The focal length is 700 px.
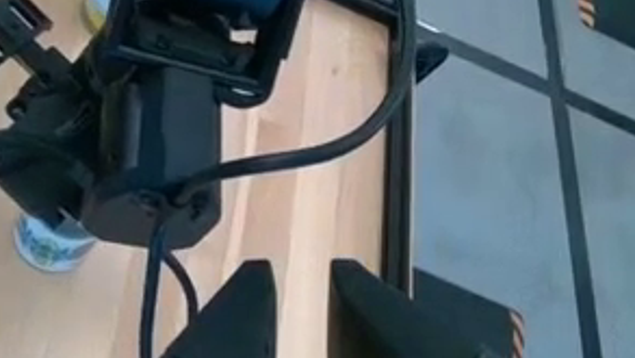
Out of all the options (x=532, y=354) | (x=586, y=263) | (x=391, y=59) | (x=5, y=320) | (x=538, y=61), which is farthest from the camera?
(x=538, y=61)

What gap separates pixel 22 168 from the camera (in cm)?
35.3

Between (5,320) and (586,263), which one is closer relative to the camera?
(5,320)

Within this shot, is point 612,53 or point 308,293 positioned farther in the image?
point 612,53

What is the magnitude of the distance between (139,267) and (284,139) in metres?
0.21

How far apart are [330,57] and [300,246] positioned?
0.759ft

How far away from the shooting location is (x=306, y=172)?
0.70m

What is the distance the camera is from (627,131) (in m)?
2.61

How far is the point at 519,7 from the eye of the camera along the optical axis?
2586mm

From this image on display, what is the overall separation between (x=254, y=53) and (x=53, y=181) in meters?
0.13

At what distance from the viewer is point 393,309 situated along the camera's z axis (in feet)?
0.28

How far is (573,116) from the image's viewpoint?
8.153 ft

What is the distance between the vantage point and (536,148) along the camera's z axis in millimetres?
2315

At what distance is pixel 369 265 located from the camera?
691 millimetres

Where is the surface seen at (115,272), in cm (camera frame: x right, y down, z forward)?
(-16.4, 7.6, 55.5)

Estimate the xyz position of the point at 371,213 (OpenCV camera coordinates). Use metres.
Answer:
(0.052, 0.035, 0.717)

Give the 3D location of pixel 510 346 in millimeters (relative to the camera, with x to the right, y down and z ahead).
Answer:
(492, 433, 1902)

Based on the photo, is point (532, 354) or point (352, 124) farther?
point (532, 354)

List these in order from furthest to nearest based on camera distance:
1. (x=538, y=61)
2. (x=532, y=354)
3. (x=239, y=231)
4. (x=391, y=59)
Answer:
(x=538, y=61) > (x=532, y=354) > (x=391, y=59) > (x=239, y=231)

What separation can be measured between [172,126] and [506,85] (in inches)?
86.32

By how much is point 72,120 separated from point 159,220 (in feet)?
0.31

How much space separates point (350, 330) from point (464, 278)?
1.91 metres

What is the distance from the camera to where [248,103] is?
13.13 inches
